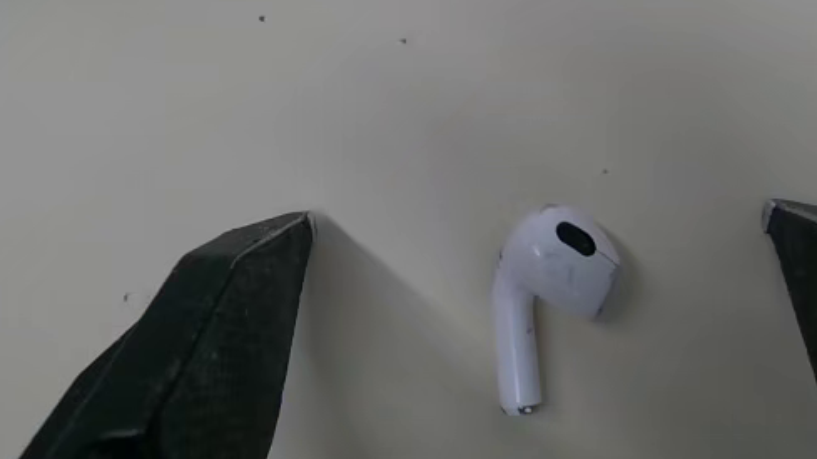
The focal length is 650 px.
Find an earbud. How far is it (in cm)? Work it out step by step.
Pixel: (558, 257)
Edge pixels: (498, 386), (584, 216)
Size in pixels = √((584 − 498)² + (386 − 216)²) = 191 px
Actual size ≈ 3.0 cm
Depth = focal length × actual size ÷ size in pixels = 650 × 3.0 ÷ 191 = 10.2 cm
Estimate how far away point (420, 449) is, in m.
0.10
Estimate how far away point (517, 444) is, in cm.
10.0
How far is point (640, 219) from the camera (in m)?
0.10
